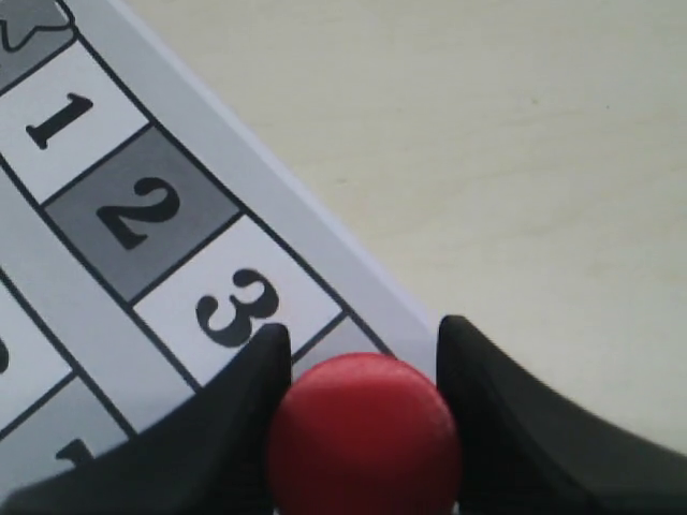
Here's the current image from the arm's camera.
Operator: Tell me the distance between the camera and the point at [177, 386].
A. 9.3in B. 14.6in C. 5.9in
Robot: C
Operator: Tell me the distance between the camera and the point at [684, 82].
A. 9.9in B. 14.4in C. 21.1in D. 6.7in
Robot: D
Operator: Tell me the distance between the camera and the point at [201, 337].
A. 6.1in B. 3.6in
Robot: A
Operator: Tell me the distance between the camera and the point at [296, 437].
A. 5.6in B. 3.7in C. 2.4in D. 1.6in
Robot: B
Operator: Tell me the distance between the camera and the point at [220, 284].
A. 3.4in B. 6.3in
Robot: B
